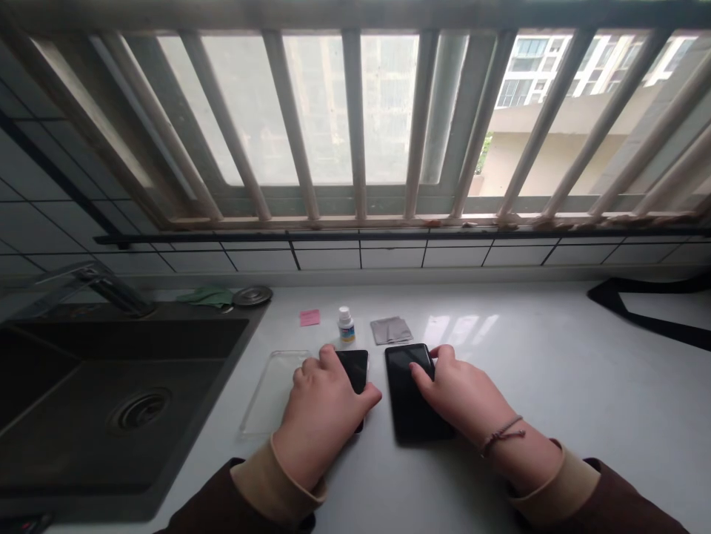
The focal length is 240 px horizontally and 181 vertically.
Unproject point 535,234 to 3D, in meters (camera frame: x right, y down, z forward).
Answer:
(0.399, -0.096, 0.496)

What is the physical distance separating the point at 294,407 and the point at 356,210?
435 millimetres

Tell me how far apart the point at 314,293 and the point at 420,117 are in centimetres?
49.7

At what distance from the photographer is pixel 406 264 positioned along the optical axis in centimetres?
56.8

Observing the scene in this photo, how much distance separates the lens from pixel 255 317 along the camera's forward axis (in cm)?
53.0

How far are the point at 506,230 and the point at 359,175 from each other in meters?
0.342

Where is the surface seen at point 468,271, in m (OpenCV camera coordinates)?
(0.283, 0.016, 0.574)

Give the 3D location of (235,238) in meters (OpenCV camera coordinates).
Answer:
(-0.255, -0.081, 0.530)

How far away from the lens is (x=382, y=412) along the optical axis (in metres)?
0.335

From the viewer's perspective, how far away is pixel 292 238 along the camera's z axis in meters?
0.525

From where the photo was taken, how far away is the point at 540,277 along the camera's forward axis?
563mm

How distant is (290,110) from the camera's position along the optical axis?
1.226ft

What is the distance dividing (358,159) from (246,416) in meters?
0.554

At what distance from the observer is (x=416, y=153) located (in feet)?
1.323

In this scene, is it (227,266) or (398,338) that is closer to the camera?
(398,338)

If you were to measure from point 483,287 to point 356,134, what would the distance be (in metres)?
0.506

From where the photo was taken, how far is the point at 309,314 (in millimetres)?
515

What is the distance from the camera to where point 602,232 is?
1.595ft

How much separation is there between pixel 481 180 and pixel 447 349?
9.841ft
